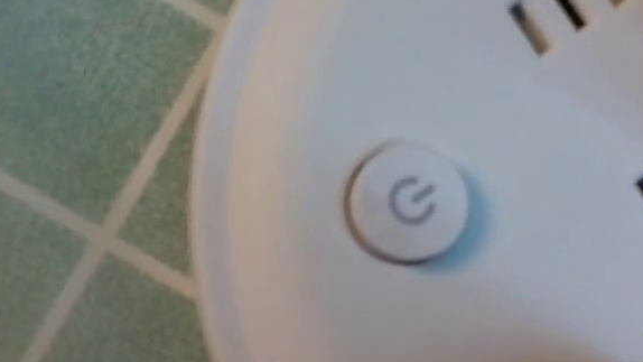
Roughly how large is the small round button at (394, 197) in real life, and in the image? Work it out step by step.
Real size ≈ 1.5 cm
Edge pixels: (354, 177), (462, 231)
Apparent size = √((462 − 354)² + (231 − 177)²) = 121 px
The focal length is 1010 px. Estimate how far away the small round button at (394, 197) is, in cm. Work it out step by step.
Distance = focal length × real size / apparent size = 1010 × 1.5 / 121 = 12.5 cm
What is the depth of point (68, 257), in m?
0.154
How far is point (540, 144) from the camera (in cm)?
13.2
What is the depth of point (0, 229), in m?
0.154
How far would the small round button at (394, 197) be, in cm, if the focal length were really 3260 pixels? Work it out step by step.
Distance = focal length × real size / apparent size = 3260 × 1.5 / 121 = 40.4 cm
